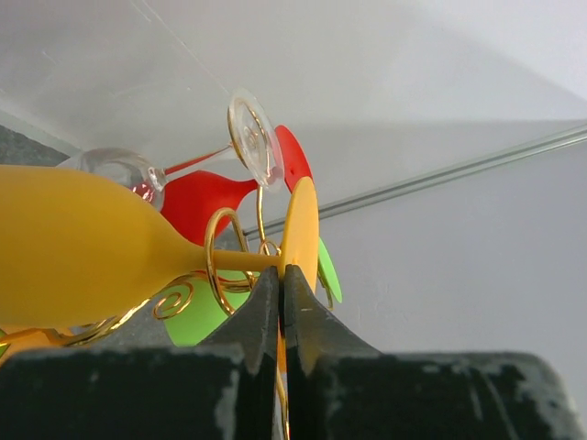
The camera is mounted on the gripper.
Relative to the camera, is the point at column 562, row 350 farther off than the point at column 146, row 227? Reply YES or NO. Answer: YES
How far off is the point at column 510, row 277 from whoever took this picture? Answer: approx. 87.9 centimeters
Depth reading at the point at column 34, row 213? Answer: approx. 13.3 centimeters
What's the distance to the point at column 5, row 82 from the camera position? Answer: approx. 45.8 centimeters
From where the camera is, is the point at column 193, row 228 the more distant one compared to the point at column 368, row 319? Reply YES or NO. Answer: NO
